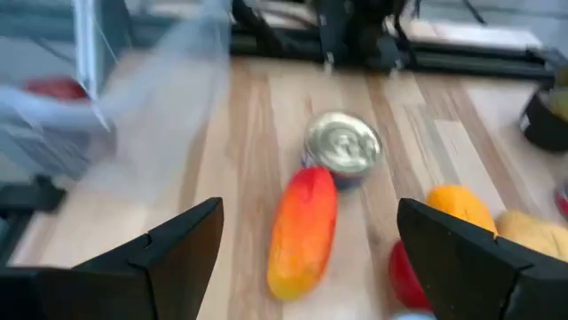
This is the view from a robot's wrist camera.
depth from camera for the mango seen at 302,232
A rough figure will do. 9 in
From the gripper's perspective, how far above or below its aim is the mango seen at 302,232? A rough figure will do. 3 in down
